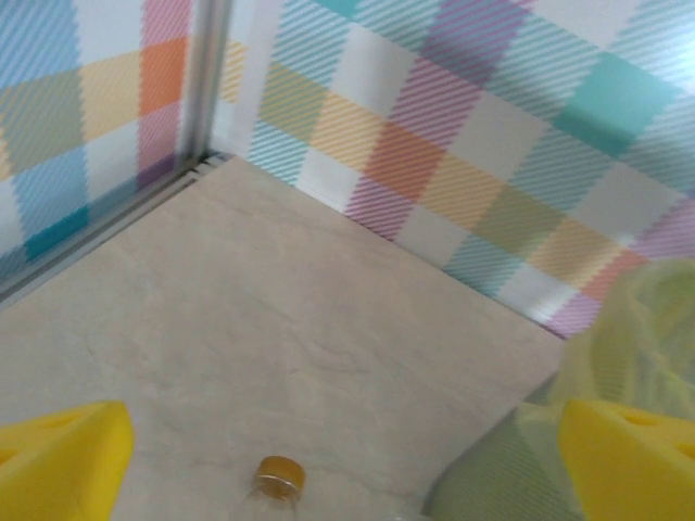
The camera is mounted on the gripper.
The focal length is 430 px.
Looking through the camera, pixel 677,243 is about 51.9 centimeters away.
The camera is separated from pixel 307,483 by 37.4 centimeters.
Seen from the camera, pixel 125,55 lies at a depth of 44.9 centimeters.
From the lens, pixel 258,427 is about 39.3 centimeters away.
In this photo, of pixel 65,367 and pixel 194,164, the more distant one is pixel 194,164.
From the lens, pixel 314,224 is about 62.0 centimeters away.
